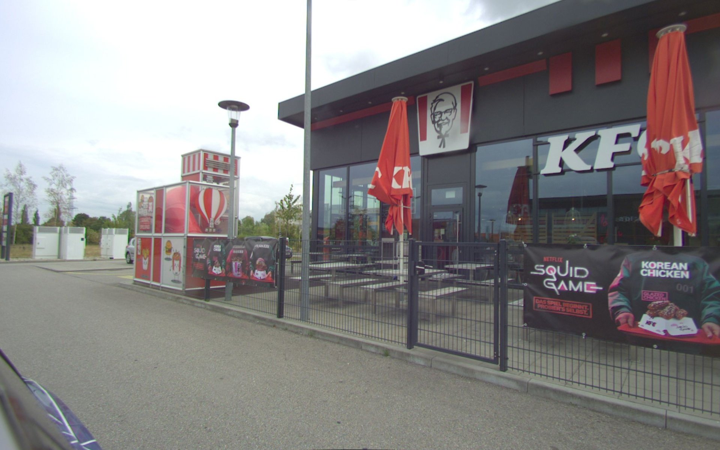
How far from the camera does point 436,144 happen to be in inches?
458

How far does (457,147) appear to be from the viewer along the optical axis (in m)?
11.2

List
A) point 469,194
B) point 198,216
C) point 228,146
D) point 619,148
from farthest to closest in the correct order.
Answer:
point 469,194, point 198,216, point 619,148, point 228,146

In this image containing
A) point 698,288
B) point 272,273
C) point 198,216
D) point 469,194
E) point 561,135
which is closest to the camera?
point 698,288

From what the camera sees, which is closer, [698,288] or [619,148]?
[698,288]

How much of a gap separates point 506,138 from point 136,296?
10318mm

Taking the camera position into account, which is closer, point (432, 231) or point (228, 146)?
point (228, 146)

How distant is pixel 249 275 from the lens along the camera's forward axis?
6.51 meters

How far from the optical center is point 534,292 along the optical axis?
31.4 ft

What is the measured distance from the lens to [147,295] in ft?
29.4

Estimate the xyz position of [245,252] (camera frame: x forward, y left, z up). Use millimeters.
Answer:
(6661, 1949, -499)

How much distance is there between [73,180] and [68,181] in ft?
1.65

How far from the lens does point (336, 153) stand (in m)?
14.7

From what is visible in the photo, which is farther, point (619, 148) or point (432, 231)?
point (432, 231)

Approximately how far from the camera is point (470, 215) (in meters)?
11.1

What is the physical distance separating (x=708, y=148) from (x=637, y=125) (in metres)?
4.16

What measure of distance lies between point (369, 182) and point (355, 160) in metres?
6.44

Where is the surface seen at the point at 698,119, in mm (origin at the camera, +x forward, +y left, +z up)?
(4934, -4531, 1333)

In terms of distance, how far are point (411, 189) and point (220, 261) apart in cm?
403

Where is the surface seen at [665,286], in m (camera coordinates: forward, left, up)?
(2.90, -2.41, -0.48)

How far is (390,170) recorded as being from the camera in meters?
7.77

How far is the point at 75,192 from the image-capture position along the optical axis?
42.8 meters

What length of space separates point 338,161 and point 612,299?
972 cm
